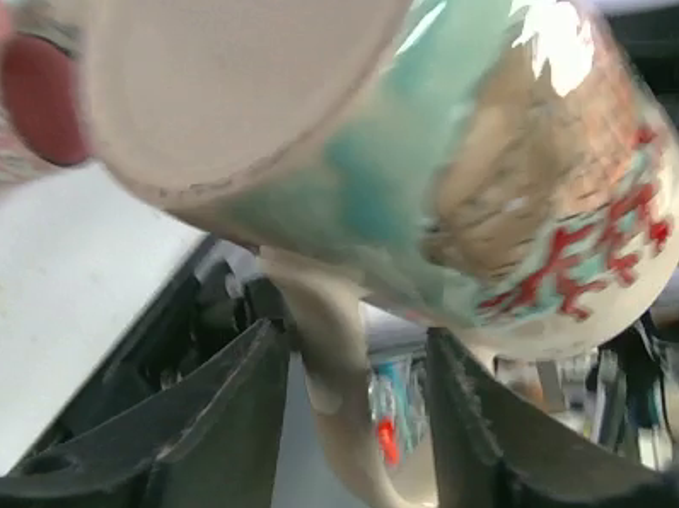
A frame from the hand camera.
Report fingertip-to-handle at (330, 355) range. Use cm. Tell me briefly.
1.3 cm from the fingertips.
